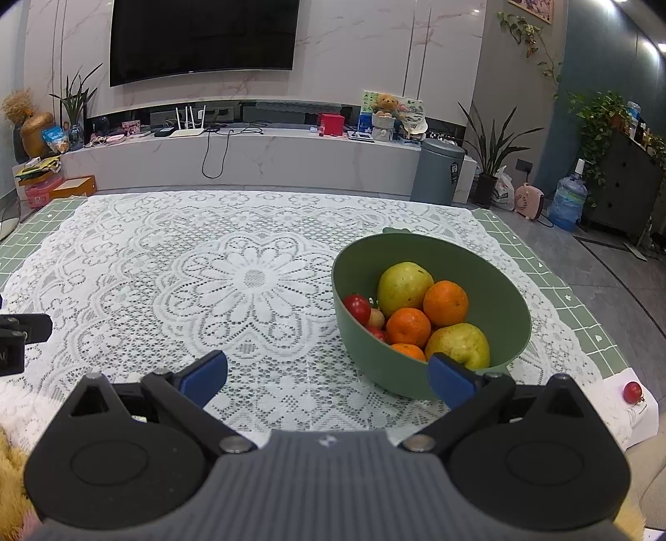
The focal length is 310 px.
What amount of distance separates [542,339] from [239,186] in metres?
1.727

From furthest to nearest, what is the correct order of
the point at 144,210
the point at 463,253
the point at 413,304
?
the point at 144,210, the point at 463,253, the point at 413,304

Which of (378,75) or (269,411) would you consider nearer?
(269,411)

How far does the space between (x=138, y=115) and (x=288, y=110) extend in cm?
106.9

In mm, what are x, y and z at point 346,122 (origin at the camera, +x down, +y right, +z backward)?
(-1030, 118, -1850)

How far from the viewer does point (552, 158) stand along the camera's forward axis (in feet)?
6.327

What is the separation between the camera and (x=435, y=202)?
5.431ft

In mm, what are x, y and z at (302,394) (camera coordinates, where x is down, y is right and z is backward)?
(102, -23, -266)

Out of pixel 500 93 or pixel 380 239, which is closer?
pixel 380 239

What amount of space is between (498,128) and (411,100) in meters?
0.683

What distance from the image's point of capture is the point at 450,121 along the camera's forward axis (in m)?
1.816

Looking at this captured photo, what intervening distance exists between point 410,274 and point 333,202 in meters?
0.334

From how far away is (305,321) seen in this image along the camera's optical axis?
34.2 cm

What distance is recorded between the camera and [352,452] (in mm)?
50

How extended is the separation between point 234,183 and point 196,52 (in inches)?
35.22

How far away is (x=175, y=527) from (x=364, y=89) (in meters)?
2.071

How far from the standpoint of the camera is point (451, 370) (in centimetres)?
10.7

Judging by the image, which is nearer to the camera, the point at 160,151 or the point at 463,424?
the point at 463,424

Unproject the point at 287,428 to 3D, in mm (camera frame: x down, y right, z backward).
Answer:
(122, -34, -236)

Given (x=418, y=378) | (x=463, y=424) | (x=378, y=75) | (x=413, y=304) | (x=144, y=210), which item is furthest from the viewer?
(x=378, y=75)

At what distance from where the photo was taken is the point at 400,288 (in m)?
0.320

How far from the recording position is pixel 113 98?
4.860 ft

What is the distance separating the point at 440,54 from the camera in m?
1.527
